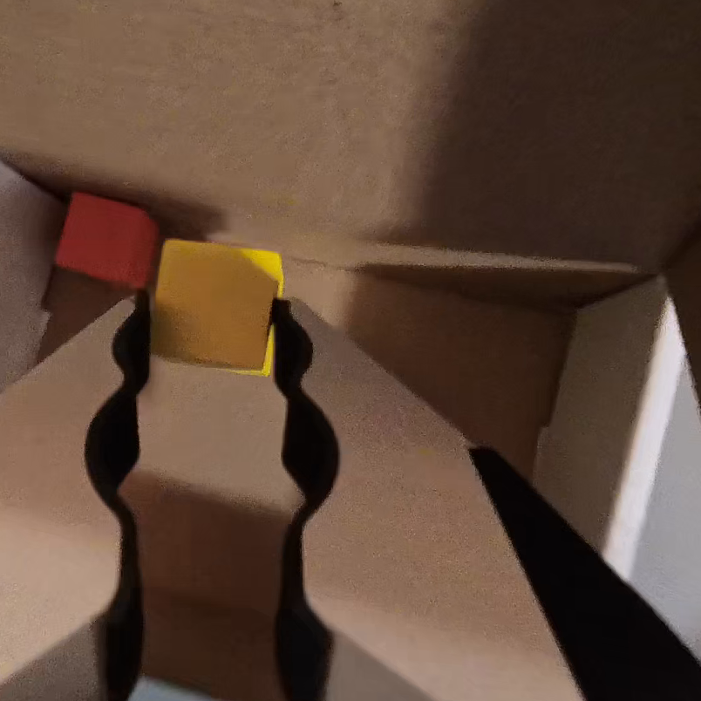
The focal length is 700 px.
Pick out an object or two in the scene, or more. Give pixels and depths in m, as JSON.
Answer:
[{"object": "open mailer box", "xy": [592, 396], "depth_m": 0.167}, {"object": "red cube", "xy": [103, 239], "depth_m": 0.173}, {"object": "yellow cube", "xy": [214, 308], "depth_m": 0.137}]

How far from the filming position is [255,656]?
0.163 meters

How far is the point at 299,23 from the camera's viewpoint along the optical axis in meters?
0.098

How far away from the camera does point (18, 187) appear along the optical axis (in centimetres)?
16.6

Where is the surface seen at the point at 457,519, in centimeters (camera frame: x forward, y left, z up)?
(8.6, -1.1, -2.0)

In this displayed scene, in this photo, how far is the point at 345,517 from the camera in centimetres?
8.3

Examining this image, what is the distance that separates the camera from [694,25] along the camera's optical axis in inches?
3.48

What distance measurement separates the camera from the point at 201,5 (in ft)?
0.321

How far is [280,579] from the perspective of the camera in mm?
191

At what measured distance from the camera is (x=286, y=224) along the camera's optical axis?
161 millimetres

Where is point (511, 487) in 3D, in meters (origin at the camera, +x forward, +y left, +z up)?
(0.092, -0.018, -0.017)
